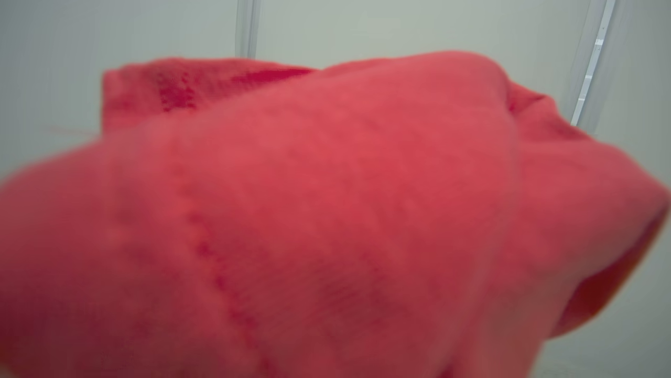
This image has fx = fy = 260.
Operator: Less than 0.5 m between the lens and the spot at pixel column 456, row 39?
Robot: Nope.
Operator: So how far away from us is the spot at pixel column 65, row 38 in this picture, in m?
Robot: Roughly 0.624 m.
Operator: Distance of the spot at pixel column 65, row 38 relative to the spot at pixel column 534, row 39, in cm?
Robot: Roughly 118.6 cm.
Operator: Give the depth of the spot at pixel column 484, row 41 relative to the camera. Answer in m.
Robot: Roughly 0.634 m.
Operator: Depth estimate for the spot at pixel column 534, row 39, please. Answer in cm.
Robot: Roughly 59.0 cm.
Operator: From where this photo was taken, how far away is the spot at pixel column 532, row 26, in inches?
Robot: Roughly 23.2 in.
